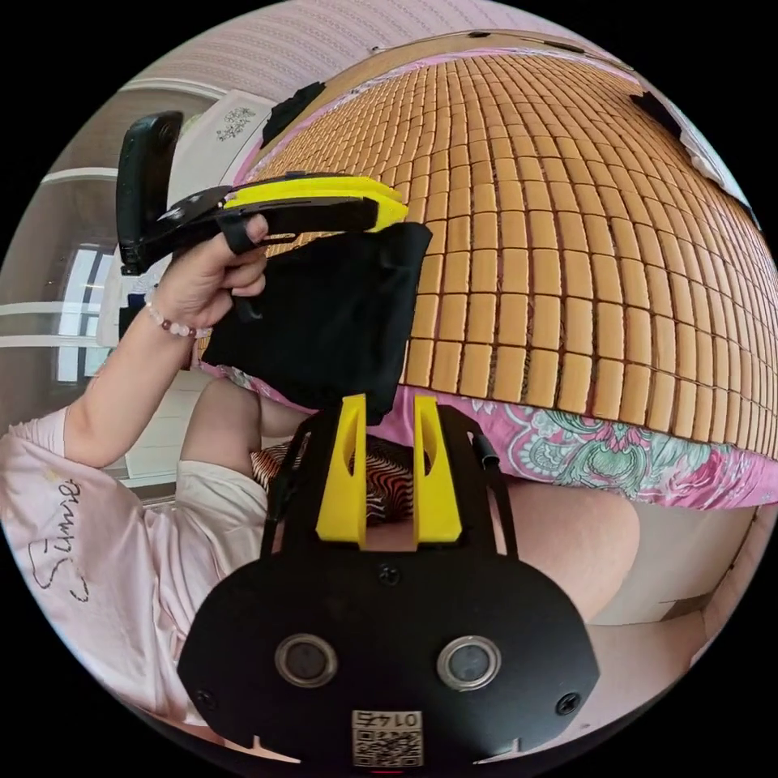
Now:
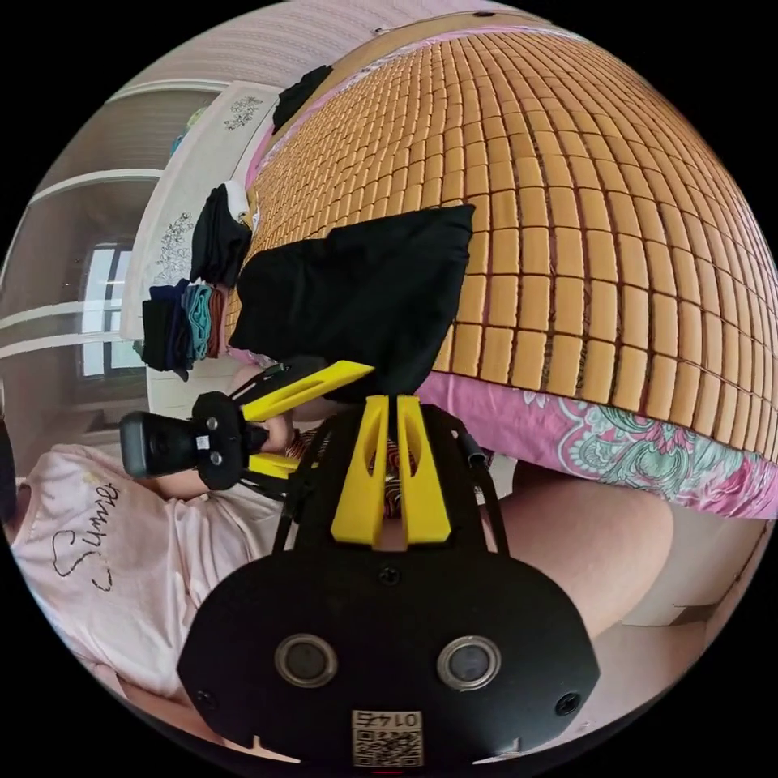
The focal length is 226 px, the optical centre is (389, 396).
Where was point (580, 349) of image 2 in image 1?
[524, 358]
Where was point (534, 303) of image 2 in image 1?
[481, 318]
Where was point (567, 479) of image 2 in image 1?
[522, 482]
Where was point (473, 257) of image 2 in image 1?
[425, 278]
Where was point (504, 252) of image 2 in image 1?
[455, 273]
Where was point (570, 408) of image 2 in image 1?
[517, 413]
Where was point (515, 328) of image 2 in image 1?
[463, 342]
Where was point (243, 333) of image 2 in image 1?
[217, 346]
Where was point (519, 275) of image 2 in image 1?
[468, 293]
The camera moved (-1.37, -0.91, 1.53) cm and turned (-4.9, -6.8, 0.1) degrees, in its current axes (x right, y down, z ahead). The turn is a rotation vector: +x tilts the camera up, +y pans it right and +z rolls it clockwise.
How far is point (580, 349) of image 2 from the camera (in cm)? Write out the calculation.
In image 1: (524, 358)
Lens distortion: too large to triangulate
Depth by eye ≈ 12.6 cm
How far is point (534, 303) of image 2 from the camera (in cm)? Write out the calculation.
In image 1: (481, 318)
Lens distortion: too large to triangulate
Depth by eye ≈ 14.3 cm
